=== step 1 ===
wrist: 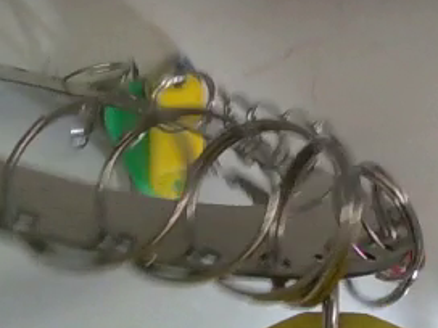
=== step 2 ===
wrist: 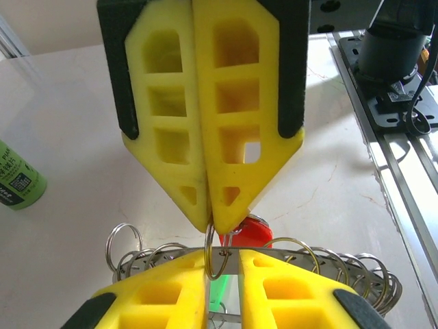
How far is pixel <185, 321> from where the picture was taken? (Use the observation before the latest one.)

275 millimetres

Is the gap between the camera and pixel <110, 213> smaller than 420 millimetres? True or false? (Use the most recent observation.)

true

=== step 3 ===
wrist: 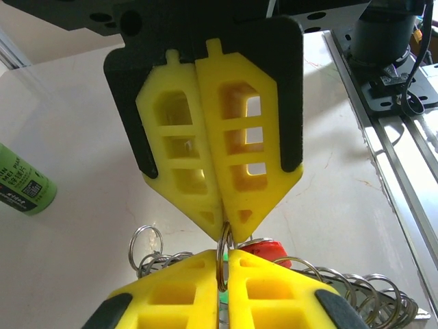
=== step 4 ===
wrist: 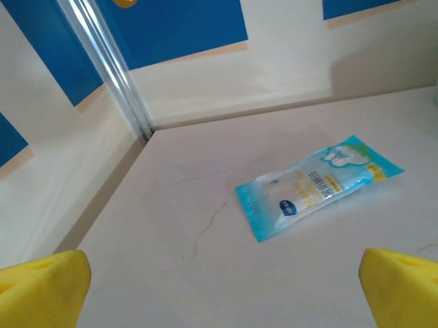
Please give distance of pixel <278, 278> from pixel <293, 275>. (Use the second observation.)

4 millimetres

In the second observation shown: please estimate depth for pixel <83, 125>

397 millimetres

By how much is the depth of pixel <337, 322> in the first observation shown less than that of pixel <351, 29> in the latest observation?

340 millimetres

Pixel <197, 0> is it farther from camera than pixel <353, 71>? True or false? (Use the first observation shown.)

false

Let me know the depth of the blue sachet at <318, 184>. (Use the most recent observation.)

309 millimetres

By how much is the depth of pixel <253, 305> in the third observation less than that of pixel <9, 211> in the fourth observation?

285 millimetres

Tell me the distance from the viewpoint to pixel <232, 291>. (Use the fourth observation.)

258 millimetres

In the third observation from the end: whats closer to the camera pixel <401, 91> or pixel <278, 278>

pixel <278, 278>

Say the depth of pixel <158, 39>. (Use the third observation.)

68 millimetres

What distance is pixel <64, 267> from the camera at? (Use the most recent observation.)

82 millimetres

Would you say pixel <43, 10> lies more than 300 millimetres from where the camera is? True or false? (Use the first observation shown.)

false

